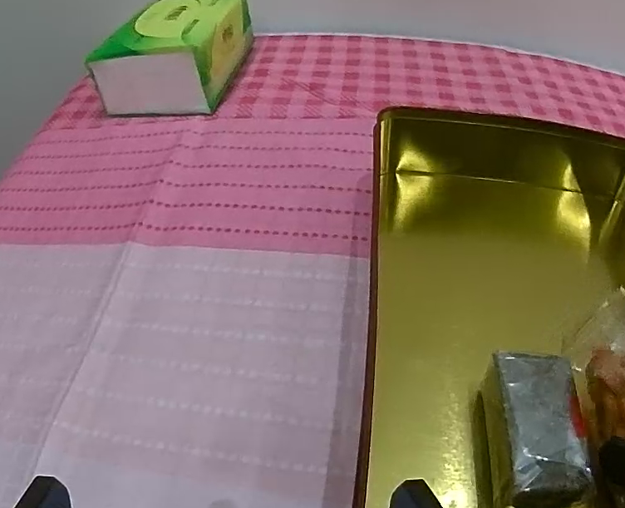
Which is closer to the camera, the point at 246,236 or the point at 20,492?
the point at 20,492

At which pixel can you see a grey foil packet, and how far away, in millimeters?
(537, 427), 171 millimeters

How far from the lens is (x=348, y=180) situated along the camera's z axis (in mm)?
316

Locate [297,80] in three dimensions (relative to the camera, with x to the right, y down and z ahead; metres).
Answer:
(-0.008, -0.146, 0.412)

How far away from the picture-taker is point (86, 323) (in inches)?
9.71

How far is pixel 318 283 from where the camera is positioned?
25.9 cm

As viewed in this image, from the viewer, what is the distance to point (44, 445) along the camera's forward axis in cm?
19.7

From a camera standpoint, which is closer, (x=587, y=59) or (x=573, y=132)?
(x=573, y=132)

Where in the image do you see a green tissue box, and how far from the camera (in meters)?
(171, 53), 0.346 meters

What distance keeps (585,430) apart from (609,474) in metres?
0.020

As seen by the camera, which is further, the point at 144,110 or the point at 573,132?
the point at 144,110

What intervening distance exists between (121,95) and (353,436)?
1.038 feet

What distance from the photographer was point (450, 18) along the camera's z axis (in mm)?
452

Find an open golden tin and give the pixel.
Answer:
(398, 323)

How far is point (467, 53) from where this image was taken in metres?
0.449

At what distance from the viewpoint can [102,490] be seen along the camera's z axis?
7.23 inches

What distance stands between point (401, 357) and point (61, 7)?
20.47 inches

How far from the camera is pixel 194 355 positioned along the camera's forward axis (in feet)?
0.758

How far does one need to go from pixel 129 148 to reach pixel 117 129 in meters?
0.036

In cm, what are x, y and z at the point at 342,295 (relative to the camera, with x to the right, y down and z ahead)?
(1.5, 2.0, 25.3)
